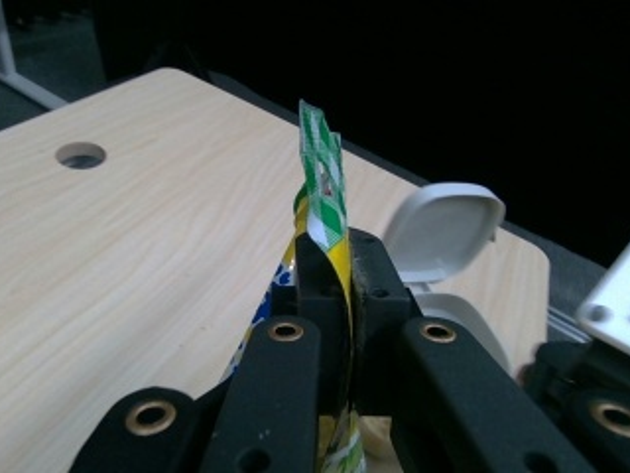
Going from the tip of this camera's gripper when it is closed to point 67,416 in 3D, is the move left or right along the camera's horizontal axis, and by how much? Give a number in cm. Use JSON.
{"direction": "left", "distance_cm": 16.6}

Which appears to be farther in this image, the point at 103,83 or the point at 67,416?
the point at 103,83

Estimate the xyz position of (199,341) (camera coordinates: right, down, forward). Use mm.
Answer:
(-91, 83, 334)

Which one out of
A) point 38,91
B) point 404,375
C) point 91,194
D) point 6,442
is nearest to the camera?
point 404,375

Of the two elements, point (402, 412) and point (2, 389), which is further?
point (2, 389)

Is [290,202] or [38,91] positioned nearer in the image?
[290,202]

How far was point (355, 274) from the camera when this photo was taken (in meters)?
0.092

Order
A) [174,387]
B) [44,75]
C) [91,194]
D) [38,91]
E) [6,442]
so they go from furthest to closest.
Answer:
[44,75]
[38,91]
[91,194]
[174,387]
[6,442]

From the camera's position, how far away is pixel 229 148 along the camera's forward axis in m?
0.529

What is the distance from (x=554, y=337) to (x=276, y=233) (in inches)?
50.11

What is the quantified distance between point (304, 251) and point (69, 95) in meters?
1.920

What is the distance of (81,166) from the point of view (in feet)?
1.457

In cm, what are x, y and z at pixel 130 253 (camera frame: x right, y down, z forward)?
(-16.6, 1.5, 37.7)

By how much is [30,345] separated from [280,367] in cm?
31.1

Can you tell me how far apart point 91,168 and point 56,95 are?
1.474 metres

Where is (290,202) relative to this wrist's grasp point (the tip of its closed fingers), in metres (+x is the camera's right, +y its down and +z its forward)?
(-0.034, -0.047, 0.375)

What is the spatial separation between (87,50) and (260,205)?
1963mm

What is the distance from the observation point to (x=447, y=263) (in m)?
0.302

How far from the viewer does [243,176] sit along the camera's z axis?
0.498 metres

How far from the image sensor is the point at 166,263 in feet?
1.245

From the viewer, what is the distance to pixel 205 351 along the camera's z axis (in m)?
0.330

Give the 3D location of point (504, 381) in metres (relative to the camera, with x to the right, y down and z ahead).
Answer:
(0.027, 0.020, 0.061)

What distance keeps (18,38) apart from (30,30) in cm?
10.0

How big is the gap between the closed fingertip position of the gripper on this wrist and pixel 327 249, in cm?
1.6

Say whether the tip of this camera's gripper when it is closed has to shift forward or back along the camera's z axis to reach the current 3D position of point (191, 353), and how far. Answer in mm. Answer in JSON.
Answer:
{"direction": "forward", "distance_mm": 212}

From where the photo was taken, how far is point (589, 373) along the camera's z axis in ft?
0.622

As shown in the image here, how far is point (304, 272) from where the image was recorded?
0.092m
